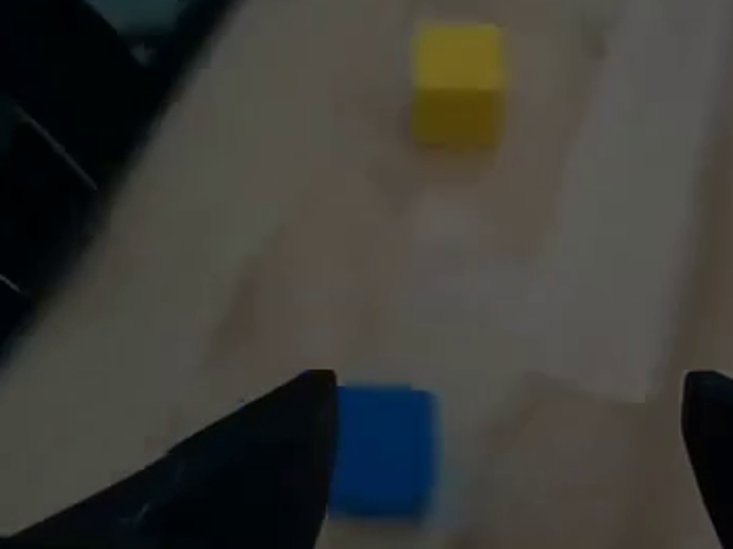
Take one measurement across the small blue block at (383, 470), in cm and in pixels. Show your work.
Physical size ≈ 3.2 cm
Opposite edges: (383, 387), (383, 516)
Size in the image = 516 − 387 = 129 px
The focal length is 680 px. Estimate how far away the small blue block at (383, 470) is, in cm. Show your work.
Distance from the camera = focal length × physical size ÷ size in the image = 680 × 3.2 ÷ 129 = 16.9 cm
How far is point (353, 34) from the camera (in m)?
0.270
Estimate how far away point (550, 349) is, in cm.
21.2
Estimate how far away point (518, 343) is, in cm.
21.3
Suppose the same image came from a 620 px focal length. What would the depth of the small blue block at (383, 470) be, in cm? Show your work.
Distance from the camera = focal length × physical size ÷ size in the image = 620 × 3.2 ÷ 129 = 15.4 cm
